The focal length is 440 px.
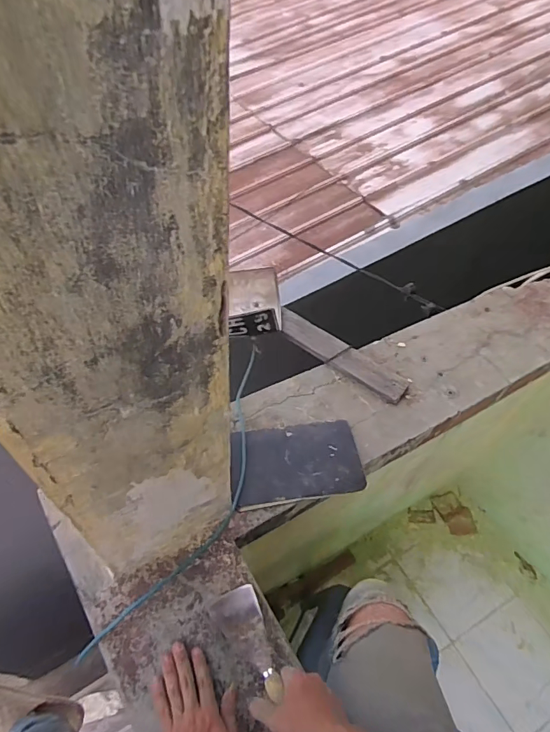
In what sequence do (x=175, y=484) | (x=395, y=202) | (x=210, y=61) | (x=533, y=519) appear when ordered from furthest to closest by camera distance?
(x=395, y=202) → (x=533, y=519) → (x=175, y=484) → (x=210, y=61)

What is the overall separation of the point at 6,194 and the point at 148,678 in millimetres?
584

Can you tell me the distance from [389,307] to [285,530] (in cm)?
128.6

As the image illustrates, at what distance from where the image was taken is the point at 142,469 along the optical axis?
0.458 meters

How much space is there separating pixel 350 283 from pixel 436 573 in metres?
1.289

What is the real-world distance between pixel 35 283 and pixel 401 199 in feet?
8.737

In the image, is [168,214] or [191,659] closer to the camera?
[168,214]

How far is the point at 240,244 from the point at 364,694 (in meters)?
2.292

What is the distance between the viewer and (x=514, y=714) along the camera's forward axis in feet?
4.451

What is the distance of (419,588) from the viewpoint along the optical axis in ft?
4.940

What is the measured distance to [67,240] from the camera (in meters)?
0.246

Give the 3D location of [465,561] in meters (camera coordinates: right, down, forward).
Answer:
(0.687, 0.708, 1.566)

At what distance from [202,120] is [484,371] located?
0.827 metres

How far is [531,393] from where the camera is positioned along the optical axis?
4.386 ft

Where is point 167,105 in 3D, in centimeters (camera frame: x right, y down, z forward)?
(-5.4, -12.9, 23.1)

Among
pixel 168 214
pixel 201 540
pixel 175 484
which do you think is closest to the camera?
pixel 168 214

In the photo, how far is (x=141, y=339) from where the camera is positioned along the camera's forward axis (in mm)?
326

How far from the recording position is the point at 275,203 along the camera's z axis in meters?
2.677

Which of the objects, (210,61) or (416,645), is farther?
(416,645)

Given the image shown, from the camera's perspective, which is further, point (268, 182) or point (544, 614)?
point (268, 182)

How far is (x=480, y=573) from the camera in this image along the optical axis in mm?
1551

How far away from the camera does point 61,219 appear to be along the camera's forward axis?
0.237m

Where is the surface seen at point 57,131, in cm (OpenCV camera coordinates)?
(-9.9, -10.7, 21.0)
